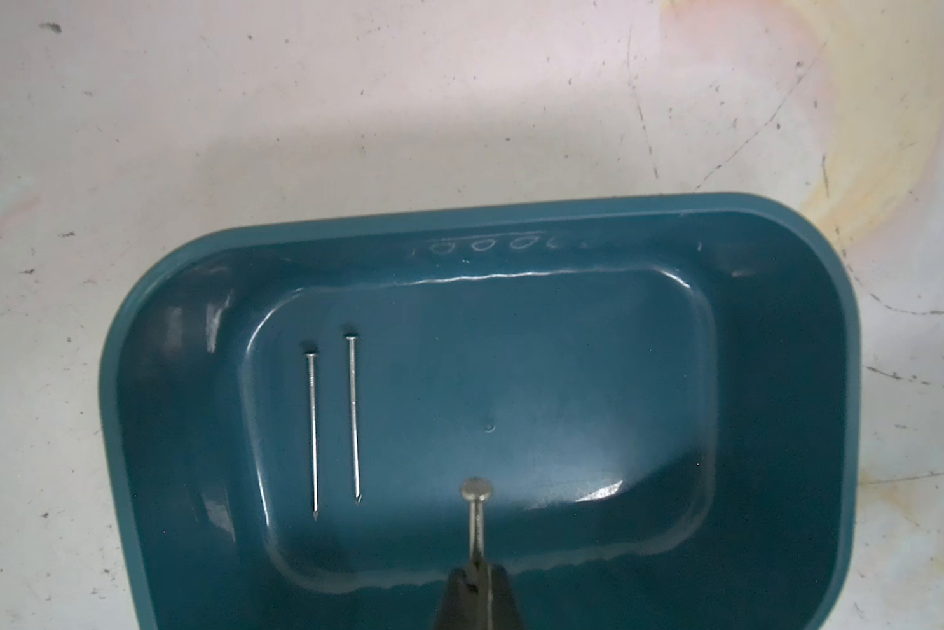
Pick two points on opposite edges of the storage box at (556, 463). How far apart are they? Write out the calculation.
Physical size ≈ 24.7 cm
Opposite edges: (113, 500), (858, 439)
Size in the image = √((858 - 113)² + (500 - 439)²) = 747 px
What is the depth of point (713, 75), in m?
0.192
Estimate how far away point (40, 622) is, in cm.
19.9
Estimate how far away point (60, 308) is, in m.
0.184
